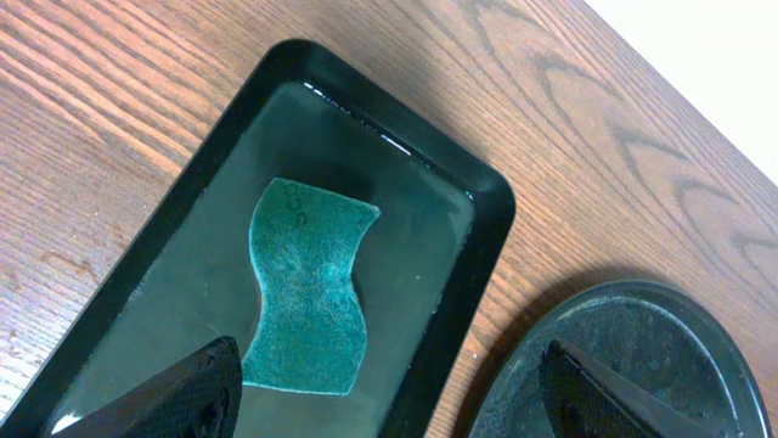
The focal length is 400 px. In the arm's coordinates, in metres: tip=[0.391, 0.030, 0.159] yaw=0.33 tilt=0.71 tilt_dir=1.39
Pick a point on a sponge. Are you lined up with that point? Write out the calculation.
Sponge: pixel (311, 223)
Where the gripper would land if lowered vertically: (294, 314)
Gap right in the picture ≈ 0.007 m
Gap up in the picture ≈ 0.051 m
Picture right, in the arm's axes = (cos(yaw), sin(yaw)) = (cos(0.33), sin(0.33)) = (0.946, 0.324)
Picture up, in the arm's axes = (-sin(yaw), cos(yaw)) = (-0.324, 0.946)
Move = gap right × picture right + gap up × picture up = 0.007 × (0.946, 0.324) + 0.051 × (-0.324, 0.946) = (-0.010, 0.051) m
Goal = tip + move = (0.391, 0.030) + (-0.010, 0.051) = (0.381, 0.081) m
Distance to move = √((-0.010)² + 0.051²) = 0.052 m
Lined up (within 0.02 m)? 0.052 ≥ 0.02, so no
